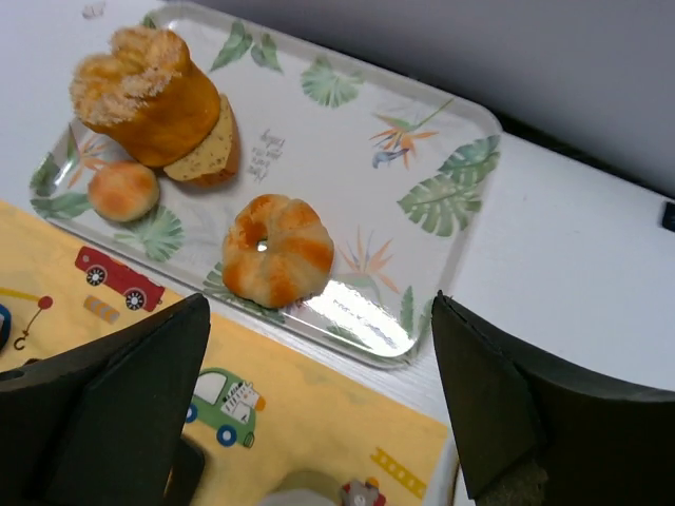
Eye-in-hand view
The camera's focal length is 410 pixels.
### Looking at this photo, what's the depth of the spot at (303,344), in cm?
around 40.3 cm

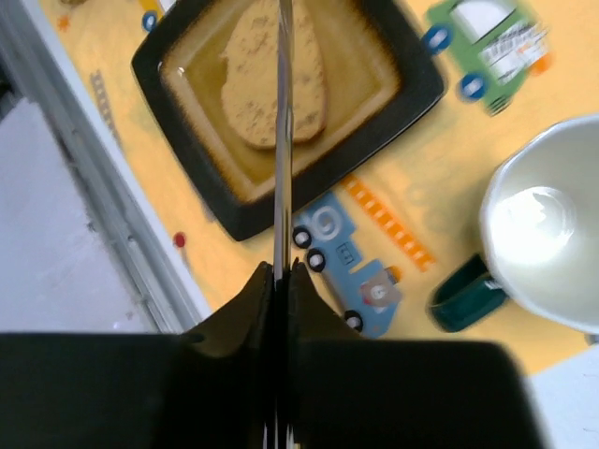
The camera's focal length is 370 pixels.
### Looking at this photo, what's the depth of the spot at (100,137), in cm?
around 35.8 cm

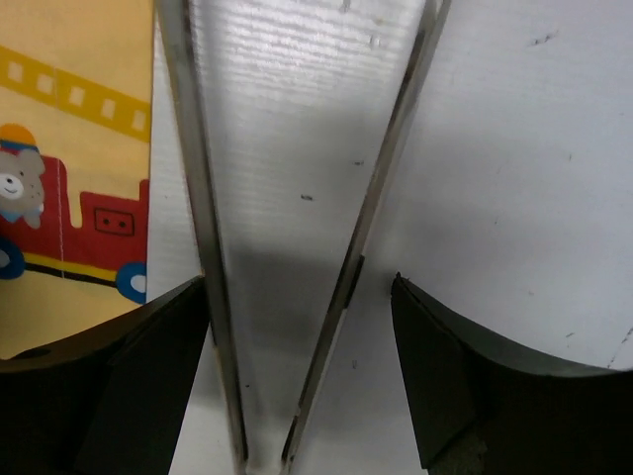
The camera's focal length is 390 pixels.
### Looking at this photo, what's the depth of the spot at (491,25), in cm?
around 12.2 cm

